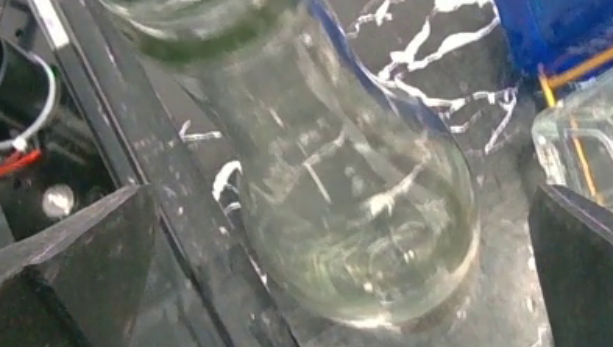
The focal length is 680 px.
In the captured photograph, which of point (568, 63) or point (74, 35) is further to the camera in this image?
point (74, 35)

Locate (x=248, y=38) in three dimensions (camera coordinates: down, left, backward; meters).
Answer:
(-0.019, 0.008, -0.097)

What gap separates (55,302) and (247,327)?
28.7 centimetres

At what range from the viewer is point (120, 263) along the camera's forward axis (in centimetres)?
13.1

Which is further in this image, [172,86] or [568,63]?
[172,86]

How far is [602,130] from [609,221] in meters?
0.20

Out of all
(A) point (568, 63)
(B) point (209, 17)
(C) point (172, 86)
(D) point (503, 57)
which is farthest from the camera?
(C) point (172, 86)

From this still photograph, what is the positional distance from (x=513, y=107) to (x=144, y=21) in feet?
1.04

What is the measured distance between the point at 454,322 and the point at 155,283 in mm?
171

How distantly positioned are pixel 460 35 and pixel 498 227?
0.383 ft

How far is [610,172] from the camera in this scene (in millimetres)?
298

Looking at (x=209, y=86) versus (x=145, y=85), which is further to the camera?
(x=145, y=85)

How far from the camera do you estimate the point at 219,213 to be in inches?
15.96

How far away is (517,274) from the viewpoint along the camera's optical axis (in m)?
0.35

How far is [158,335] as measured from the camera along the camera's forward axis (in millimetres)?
392

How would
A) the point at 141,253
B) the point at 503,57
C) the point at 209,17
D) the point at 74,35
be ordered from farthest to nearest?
1. the point at 74,35
2. the point at 503,57
3. the point at 141,253
4. the point at 209,17

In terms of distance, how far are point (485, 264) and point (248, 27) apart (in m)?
0.29

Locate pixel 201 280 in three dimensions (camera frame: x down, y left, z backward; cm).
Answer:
(6.0, 5.9, -39.7)

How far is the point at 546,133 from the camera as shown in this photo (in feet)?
1.08

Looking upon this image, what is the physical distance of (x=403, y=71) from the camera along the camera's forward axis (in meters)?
0.40

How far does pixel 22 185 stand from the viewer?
42.9 centimetres

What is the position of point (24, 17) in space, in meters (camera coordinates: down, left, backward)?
(-0.107, 0.194, -0.470)

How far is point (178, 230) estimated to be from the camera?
410 mm
